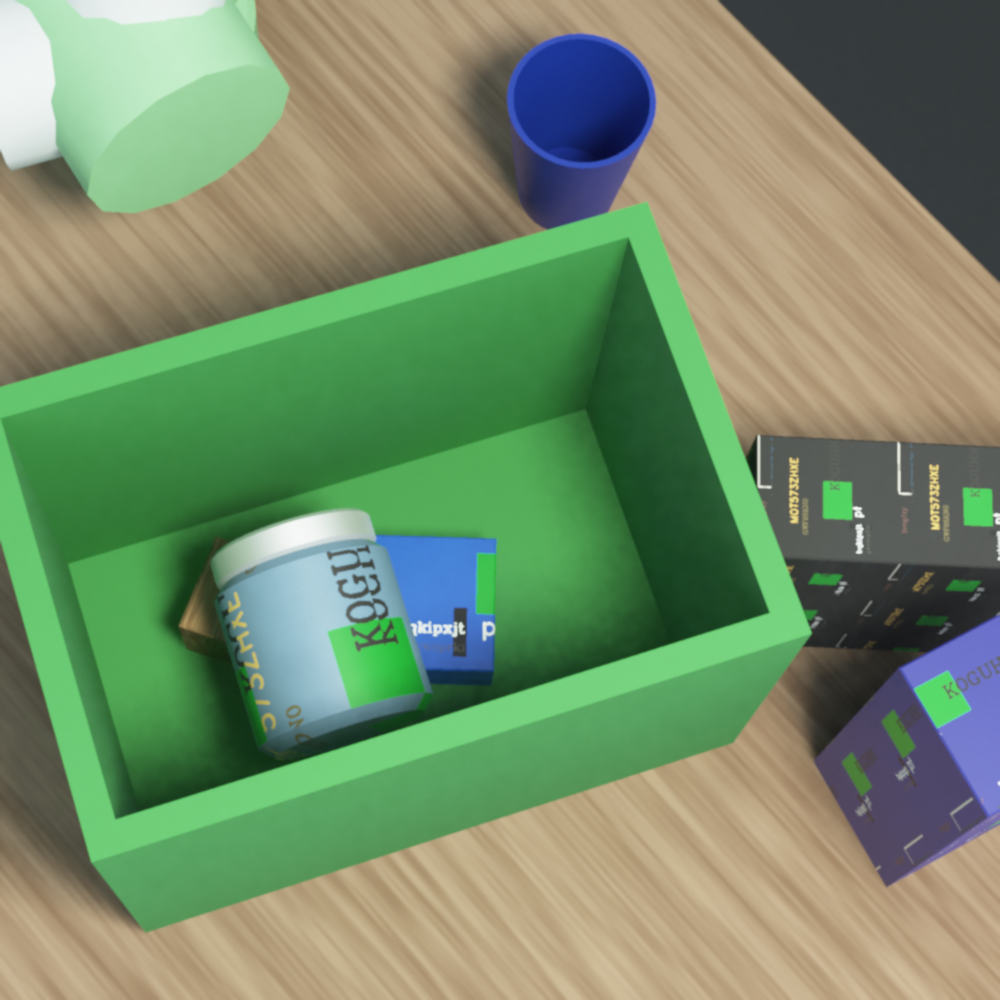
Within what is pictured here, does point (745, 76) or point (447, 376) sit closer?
point (447, 376)

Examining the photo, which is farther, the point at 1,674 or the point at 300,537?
the point at 1,674

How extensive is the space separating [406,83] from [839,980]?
52.0cm

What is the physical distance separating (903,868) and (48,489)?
433 millimetres

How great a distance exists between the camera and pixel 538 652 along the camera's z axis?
1.159 m

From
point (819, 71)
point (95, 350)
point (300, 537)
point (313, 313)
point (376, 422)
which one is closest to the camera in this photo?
point (313, 313)

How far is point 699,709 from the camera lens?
1.027 meters

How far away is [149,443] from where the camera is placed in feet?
3.405

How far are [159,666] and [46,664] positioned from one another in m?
0.224

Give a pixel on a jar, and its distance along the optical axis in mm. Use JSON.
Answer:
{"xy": [318, 634], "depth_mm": 1025}

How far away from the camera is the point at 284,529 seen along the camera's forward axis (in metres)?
1.038

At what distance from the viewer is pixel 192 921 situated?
3.653 feet

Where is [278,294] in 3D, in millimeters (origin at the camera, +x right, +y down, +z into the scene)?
(-115, -107, 1213)

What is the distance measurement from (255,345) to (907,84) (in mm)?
847

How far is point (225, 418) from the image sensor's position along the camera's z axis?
1039mm

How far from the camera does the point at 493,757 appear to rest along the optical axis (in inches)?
38.28

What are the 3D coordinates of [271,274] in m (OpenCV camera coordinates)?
(-0.119, -0.118, 1.216)

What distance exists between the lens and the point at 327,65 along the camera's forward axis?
4.114 ft
